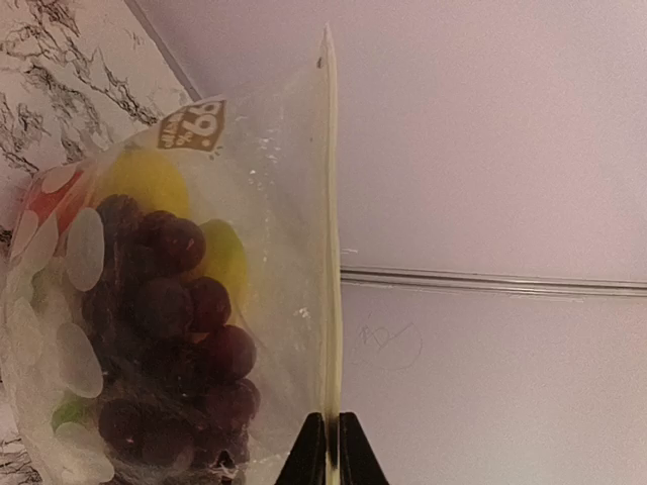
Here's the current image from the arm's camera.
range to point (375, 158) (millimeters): 440
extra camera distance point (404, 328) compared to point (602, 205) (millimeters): 317
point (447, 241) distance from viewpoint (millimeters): 612
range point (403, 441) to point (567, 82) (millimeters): 675
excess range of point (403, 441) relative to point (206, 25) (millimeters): 341
